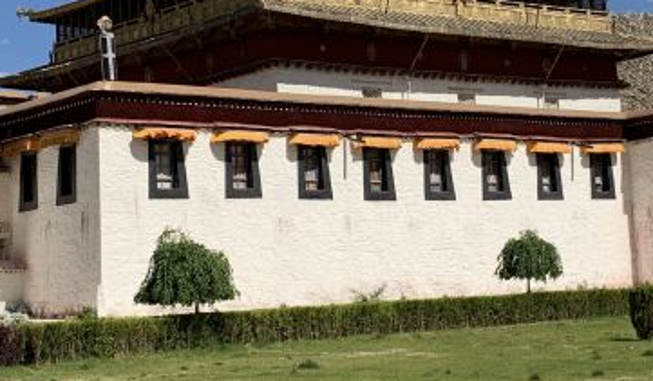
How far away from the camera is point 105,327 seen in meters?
25.4

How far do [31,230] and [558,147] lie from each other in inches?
577

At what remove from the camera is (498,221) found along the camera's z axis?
119 feet

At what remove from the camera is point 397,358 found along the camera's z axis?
23.8 meters

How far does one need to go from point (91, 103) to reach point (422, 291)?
1011 centimetres

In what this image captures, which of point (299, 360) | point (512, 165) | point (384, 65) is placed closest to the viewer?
point (299, 360)

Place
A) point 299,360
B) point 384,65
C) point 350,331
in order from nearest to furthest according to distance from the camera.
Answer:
point 299,360 < point 350,331 < point 384,65

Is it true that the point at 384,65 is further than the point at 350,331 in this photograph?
Yes

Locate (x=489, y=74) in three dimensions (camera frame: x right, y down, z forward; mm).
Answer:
(5593, -3981, 45530)

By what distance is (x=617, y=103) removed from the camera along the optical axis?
160 feet

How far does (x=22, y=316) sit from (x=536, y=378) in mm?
14842

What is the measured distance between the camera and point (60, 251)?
3128cm

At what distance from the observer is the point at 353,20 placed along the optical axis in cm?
4081

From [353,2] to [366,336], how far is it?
16.0 m

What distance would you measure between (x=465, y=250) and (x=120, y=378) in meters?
15.5

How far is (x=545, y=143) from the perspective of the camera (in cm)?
3721

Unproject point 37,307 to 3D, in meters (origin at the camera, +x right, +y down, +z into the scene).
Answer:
(-6.74, 2.74, 31.79)

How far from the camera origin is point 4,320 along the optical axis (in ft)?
99.0

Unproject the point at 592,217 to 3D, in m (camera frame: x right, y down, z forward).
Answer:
(7.69, 0.79, 38.23)

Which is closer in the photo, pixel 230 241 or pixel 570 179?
pixel 230 241

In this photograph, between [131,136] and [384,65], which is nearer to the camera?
[131,136]

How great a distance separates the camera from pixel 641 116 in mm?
38937

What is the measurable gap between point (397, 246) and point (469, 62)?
41.8ft
